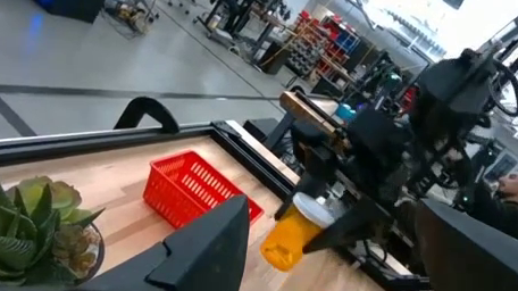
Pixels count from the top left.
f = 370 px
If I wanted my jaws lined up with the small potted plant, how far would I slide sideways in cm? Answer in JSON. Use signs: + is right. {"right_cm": -19.5}
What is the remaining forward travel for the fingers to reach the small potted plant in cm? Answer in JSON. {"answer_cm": 10.6}
